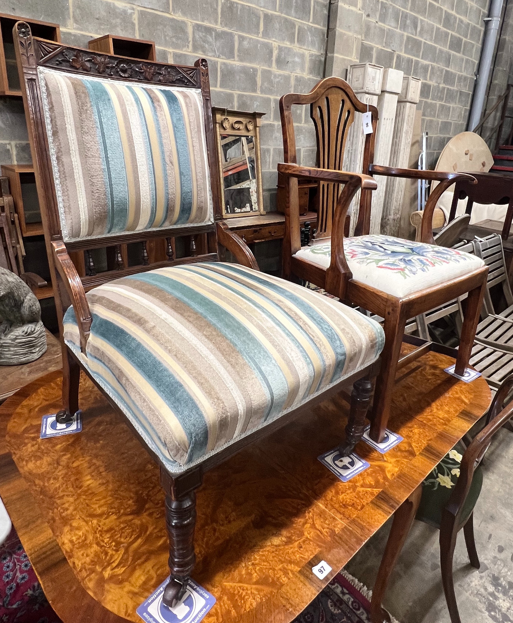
Work out how long the carved wooden chair back at pixel [120, 159] is.
1: 0.1 metres
2: 0.7 metres
3: 0.3 metres
4: 0.2 metres
Answer: 2
Work out how long the striped seat cushion at pixel [216, 352] is.
1: 1.2 metres
2: 0.6 metres
3: 0.9 metres
4: 1.8 metres
Answer: 2
From this photo, how wide is the carved wooden chair back at pixel [120, 159] in metres?
Answer: 0.5 metres
Need depth of the mirror glass from the camera.
1: 1.9 metres
2: 2.8 metres
Answer: 2
Does the striped seat cushion at pixel [216, 352] or the carved wooden chair back at pixel [120, 159] sit farther from the camera?
1: the striped seat cushion
2: the carved wooden chair back
Answer: 2
